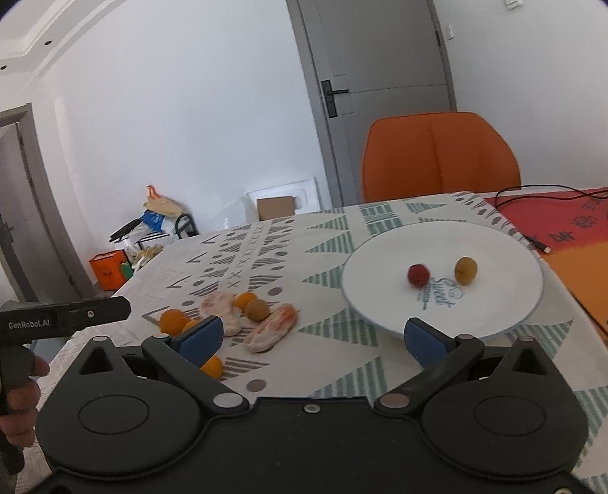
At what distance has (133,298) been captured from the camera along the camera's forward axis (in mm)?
410

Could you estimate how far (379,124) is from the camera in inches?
28.65

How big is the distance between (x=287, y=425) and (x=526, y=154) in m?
1.253

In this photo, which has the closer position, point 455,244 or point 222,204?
point 455,244

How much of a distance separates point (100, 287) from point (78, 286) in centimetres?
27.8

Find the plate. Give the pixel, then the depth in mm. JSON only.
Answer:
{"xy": [494, 243], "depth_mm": 278}

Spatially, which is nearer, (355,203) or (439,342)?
(439,342)

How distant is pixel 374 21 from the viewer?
122.9cm

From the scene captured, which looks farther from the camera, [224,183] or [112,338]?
[224,183]

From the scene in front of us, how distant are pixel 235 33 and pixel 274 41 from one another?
269 millimetres

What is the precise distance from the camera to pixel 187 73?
4.758 ft

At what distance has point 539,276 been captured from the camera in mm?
200

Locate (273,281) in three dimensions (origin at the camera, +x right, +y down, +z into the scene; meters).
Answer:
(-0.051, 0.039, 0.366)

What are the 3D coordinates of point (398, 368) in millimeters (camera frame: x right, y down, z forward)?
(70, 95, 210)

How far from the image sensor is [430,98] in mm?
1415

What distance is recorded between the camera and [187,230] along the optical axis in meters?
1.861

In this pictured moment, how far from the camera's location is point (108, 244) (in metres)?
2.104

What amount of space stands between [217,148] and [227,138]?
0.096 meters
